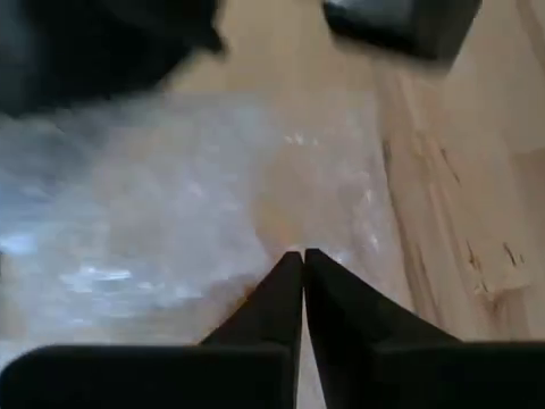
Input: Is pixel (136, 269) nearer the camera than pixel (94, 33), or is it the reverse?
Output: pixel (94, 33)
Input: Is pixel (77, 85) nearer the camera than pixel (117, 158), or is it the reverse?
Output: pixel (77, 85)
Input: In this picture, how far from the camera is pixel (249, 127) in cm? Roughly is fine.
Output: 27 centimetres
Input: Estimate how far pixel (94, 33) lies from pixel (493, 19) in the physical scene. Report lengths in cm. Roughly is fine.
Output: 29 centimetres
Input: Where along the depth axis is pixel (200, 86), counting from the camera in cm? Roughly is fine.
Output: 28 centimetres
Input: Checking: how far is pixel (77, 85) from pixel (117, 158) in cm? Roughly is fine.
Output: 18 centimetres
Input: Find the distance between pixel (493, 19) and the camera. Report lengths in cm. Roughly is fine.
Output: 27 centimetres
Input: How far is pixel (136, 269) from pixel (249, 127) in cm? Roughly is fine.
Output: 13 centimetres
